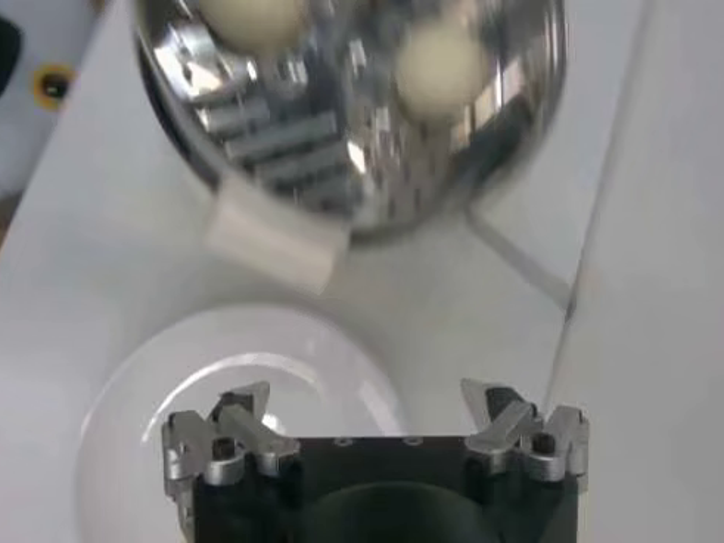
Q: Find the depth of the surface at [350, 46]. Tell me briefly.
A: 37.3 cm.
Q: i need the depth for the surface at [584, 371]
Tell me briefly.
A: 57.4 cm from the camera.
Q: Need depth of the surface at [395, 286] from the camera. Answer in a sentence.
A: The depth is 53.3 cm.
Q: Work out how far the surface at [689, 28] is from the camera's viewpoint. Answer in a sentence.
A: I'd say 62.1 cm.
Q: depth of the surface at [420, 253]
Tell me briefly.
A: About 54.5 cm.
